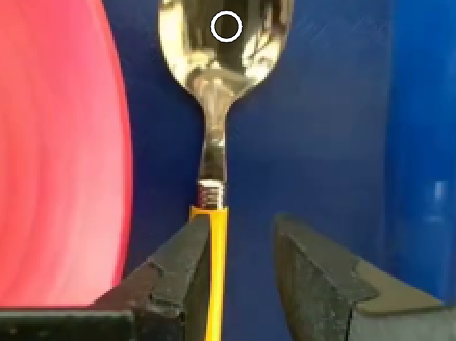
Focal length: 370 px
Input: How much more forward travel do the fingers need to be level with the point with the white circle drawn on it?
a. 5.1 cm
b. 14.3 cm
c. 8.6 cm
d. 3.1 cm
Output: d
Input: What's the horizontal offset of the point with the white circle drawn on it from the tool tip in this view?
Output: left: 0.5 cm
